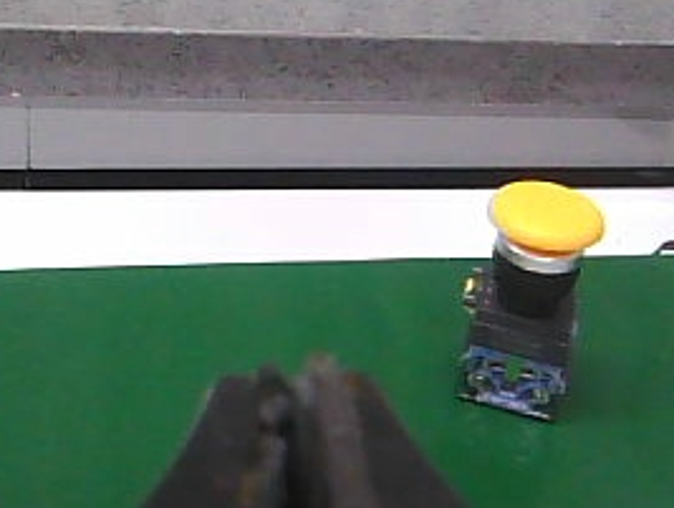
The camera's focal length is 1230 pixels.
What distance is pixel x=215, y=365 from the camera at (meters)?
0.441

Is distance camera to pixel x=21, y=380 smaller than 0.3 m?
no

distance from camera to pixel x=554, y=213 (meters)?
0.415

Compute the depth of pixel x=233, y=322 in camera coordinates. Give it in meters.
0.464

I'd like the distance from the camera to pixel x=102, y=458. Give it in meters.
0.394

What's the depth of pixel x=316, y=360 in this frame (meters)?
0.450

